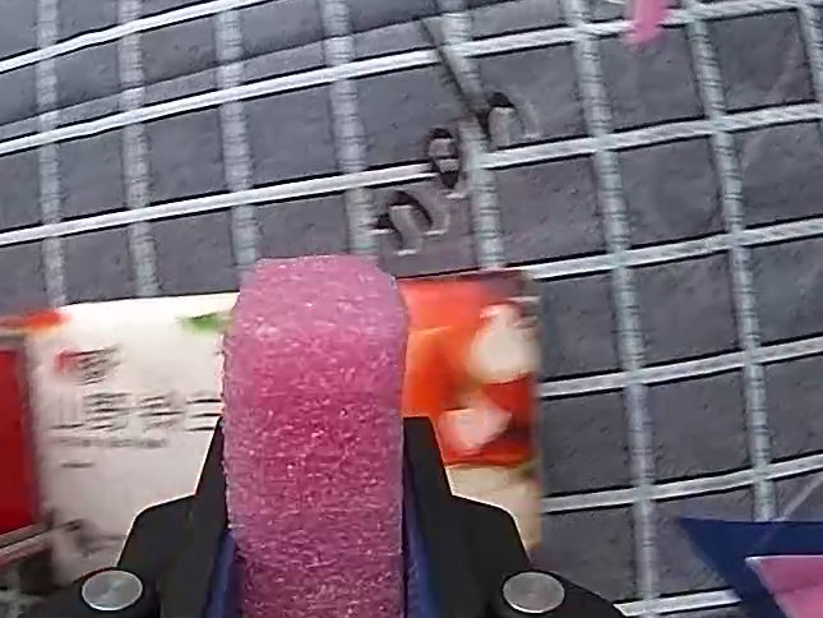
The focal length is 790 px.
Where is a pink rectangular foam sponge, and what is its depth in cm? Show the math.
Pixel: (318, 490)
Edge pixels: (227, 509), (401, 507)
Span in pixels = √((401 - 227)² + (509 - 507)²) = 174 px
True span ≈ 2.2 cm
Depth = focal length × true span / span in pixels = 790 × 2.2 / 174 = 10.0 cm
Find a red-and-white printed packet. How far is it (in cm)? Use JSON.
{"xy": [114, 427], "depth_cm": 22.3}
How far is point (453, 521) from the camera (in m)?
0.09
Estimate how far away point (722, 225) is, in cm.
23.9
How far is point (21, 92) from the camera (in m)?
0.32
